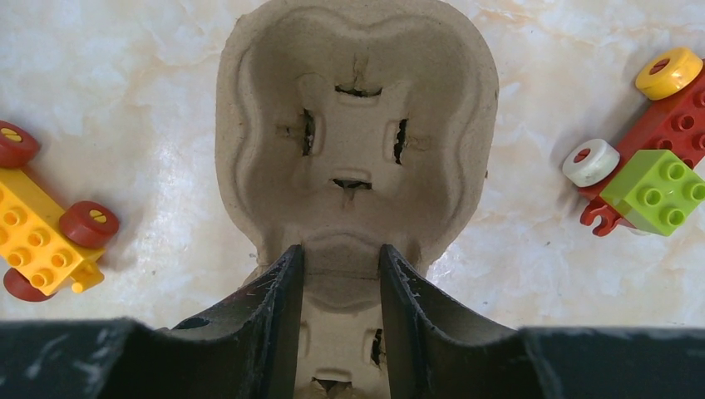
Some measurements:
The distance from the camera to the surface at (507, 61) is 0.213 m.
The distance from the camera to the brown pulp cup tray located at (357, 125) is 0.171 m.
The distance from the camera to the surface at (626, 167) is 0.191 m.
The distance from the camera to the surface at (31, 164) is 0.216 m.
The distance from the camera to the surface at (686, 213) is 0.178 m.
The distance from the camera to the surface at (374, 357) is 0.192 m.
